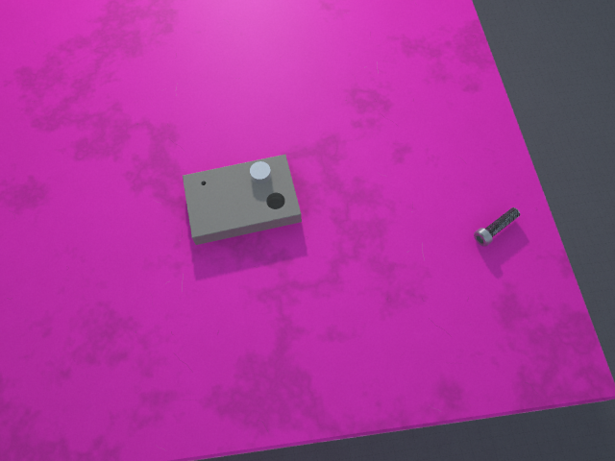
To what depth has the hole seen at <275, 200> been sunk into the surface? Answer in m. 0.014 metres
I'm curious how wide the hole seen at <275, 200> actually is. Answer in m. 0.016 metres
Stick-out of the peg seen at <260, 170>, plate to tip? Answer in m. 0.009 metres
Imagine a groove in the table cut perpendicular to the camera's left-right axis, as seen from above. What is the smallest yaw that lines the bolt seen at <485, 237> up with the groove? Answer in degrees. 54 deg
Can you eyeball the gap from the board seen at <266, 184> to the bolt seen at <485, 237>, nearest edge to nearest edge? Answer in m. 0.150 metres
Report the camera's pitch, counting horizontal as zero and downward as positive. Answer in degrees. 66 deg
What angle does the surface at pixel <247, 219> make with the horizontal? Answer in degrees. 1 deg
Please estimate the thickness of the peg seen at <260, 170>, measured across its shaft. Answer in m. 0.018 metres
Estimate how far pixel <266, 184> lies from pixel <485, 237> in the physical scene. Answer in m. 0.193 metres
